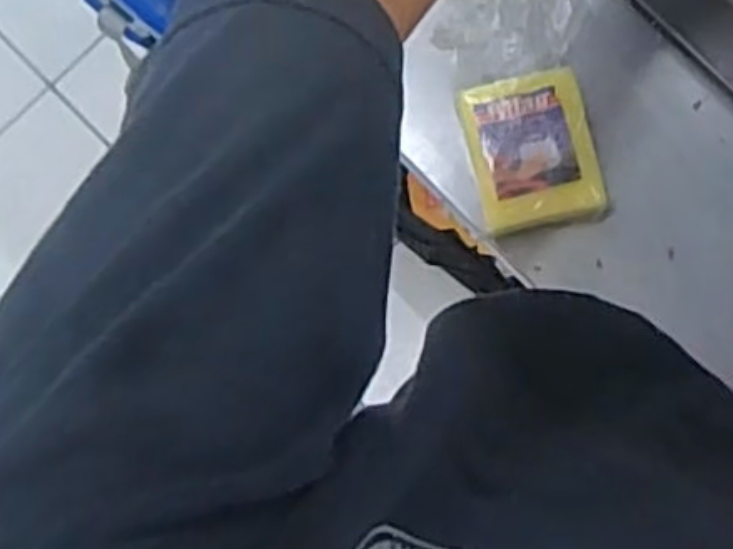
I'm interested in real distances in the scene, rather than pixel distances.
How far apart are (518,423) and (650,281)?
0.333 meters

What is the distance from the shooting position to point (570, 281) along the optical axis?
678 millimetres

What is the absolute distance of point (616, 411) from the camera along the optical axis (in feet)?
1.375

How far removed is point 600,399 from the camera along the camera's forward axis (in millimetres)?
426

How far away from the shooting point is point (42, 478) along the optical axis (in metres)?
0.182

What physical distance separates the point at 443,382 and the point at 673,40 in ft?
1.366

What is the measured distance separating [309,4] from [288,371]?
9.5 cm

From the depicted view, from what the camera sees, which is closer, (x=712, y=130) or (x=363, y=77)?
(x=363, y=77)

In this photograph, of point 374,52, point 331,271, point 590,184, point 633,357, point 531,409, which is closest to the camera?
point 331,271

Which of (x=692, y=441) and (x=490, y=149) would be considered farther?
(x=490, y=149)

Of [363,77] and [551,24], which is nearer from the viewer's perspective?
[363,77]

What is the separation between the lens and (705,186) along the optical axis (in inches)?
26.62

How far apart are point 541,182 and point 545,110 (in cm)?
5.0

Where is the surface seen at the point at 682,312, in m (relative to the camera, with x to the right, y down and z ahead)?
(0.217, 0.026, 0.669)

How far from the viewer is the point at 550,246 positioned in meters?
0.679

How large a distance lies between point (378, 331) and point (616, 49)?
48.3cm

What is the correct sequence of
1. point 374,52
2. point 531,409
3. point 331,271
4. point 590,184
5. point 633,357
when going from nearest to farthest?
point 331,271 < point 374,52 < point 531,409 < point 633,357 < point 590,184

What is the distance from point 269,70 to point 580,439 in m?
0.205

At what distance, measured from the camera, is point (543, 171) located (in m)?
0.655

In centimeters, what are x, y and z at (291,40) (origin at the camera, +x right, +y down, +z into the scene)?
(-1.9, -5.9, 24.7)

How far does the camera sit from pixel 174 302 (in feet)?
0.678

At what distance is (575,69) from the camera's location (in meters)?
0.688

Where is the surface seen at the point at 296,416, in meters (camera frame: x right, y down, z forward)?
(-0.015, 0.030, 0.216)
